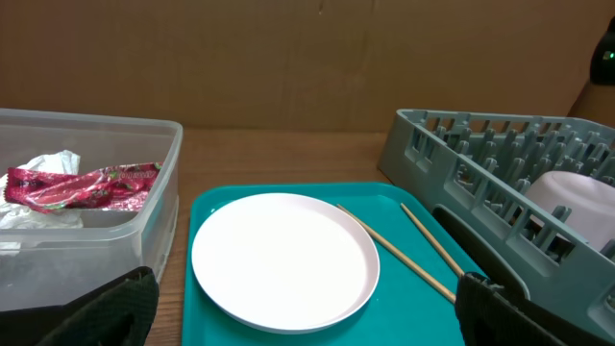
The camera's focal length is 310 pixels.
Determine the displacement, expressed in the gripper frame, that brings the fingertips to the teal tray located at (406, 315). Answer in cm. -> Right 9.3 cm, down 17.5 cm, forward 13.3 cm.
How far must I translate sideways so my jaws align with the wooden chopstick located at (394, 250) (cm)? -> Right 10.0 cm.
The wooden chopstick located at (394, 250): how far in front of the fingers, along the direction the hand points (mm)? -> 215 mm.
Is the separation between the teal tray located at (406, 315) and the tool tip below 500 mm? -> Yes.
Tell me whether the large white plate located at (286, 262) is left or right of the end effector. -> Left.
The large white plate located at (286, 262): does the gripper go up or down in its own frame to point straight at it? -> Down.
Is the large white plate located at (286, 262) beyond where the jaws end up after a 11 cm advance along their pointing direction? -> Yes.
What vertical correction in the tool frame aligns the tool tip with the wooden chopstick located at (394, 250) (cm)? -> Down 16.6 cm.
